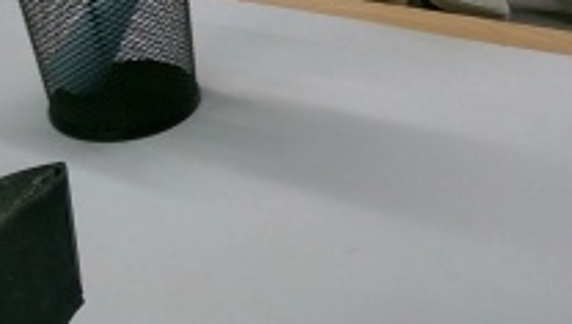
I'd like the distance from the camera to the light cup at pixel (108, 17). I need it in mm.
Approximately 269 mm.

camera to the surface at (306, 322) distance pls
I need it in mm.
Its depth is about 203 mm.

Depth order question: does the surface at (526, 9) come after the surface at (207, 160) going away from the camera? True or false?
true

